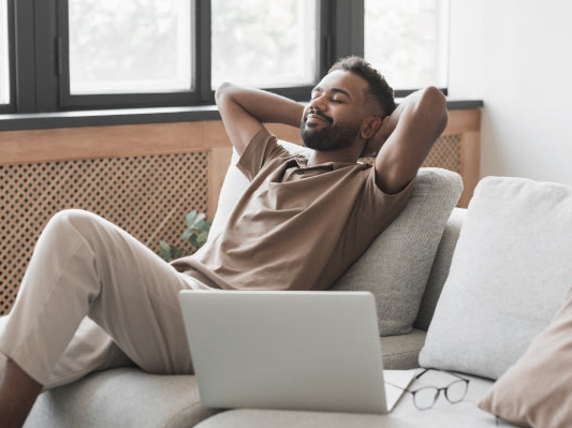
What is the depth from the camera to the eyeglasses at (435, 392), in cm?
183.4
